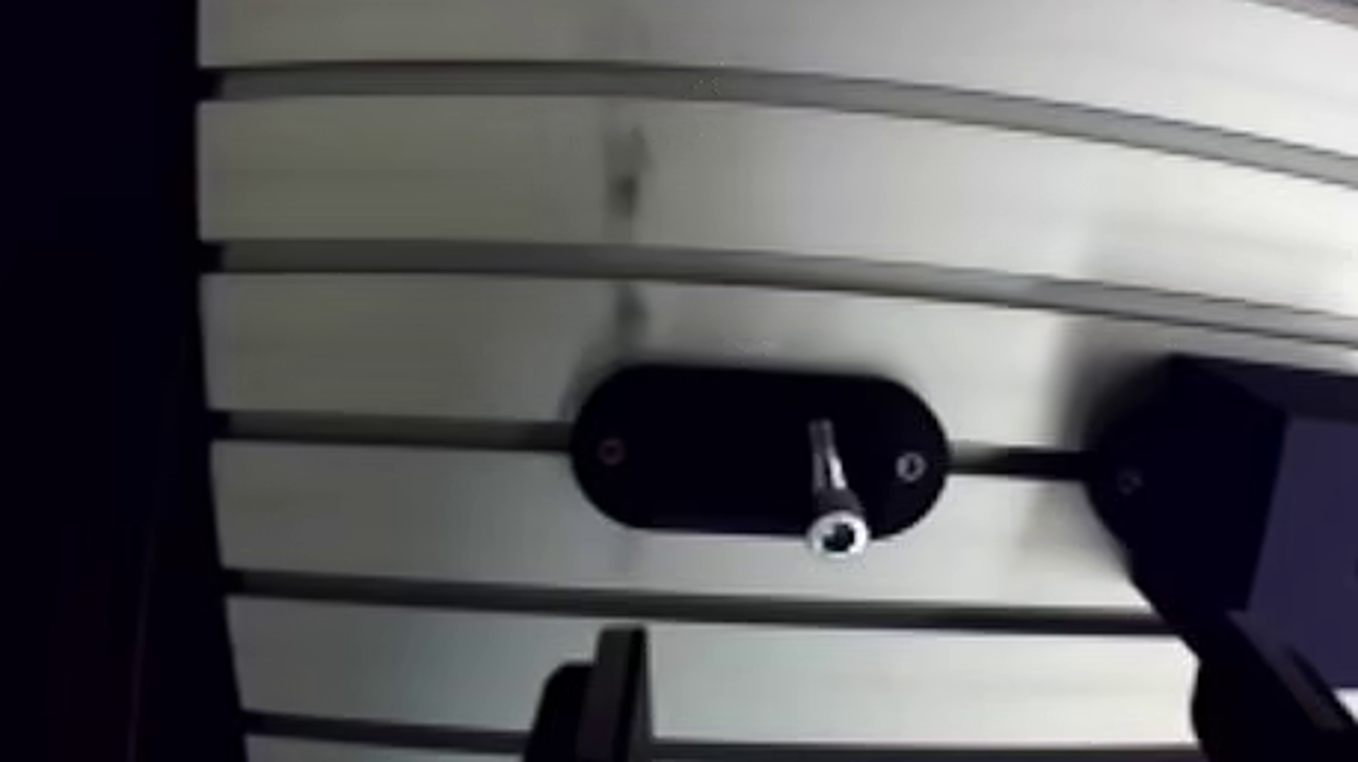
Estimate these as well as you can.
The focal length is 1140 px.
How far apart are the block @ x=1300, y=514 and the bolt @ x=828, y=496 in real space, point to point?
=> approximately 0.119 m
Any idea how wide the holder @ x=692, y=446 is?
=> approximately 0.045 m
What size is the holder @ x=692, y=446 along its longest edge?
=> approximately 0.107 m
